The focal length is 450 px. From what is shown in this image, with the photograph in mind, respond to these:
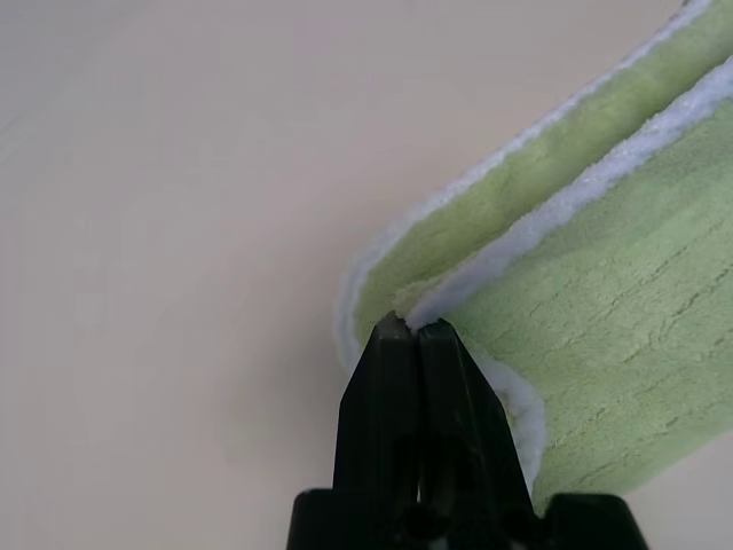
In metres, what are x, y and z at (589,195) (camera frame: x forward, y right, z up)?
(0.146, 0.072, 0.028)

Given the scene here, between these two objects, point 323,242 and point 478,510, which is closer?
point 478,510

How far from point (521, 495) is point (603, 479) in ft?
0.334

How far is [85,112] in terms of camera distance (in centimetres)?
28.8

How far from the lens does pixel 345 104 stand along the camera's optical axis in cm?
23.7

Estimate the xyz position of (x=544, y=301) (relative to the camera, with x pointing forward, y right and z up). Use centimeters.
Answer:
(14.9, 5.9, -0.7)

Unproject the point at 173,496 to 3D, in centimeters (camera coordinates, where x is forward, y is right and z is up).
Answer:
(19.8, -8.5, -9.5)

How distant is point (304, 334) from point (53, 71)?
272mm

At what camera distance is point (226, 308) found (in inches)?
8.63

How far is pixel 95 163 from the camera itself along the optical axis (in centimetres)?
27.2

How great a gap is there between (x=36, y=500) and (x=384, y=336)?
0.220 metres

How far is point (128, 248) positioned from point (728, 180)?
266mm

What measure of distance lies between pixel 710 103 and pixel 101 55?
1.118ft

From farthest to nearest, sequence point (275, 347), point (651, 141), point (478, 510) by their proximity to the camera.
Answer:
point (275, 347) → point (651, 141) → point (478, 510)

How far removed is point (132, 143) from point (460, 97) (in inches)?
7.57

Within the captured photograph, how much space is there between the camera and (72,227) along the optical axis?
10.28 inches

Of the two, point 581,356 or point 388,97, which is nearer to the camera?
point 581,356

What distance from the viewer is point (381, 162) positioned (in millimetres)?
221

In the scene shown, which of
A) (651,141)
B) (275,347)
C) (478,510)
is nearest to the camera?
(478,510)

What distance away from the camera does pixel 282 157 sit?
23.7 centimetres

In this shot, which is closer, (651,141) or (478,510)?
(478,510)

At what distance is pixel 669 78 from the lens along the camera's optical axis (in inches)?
5.95

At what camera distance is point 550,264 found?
148mm
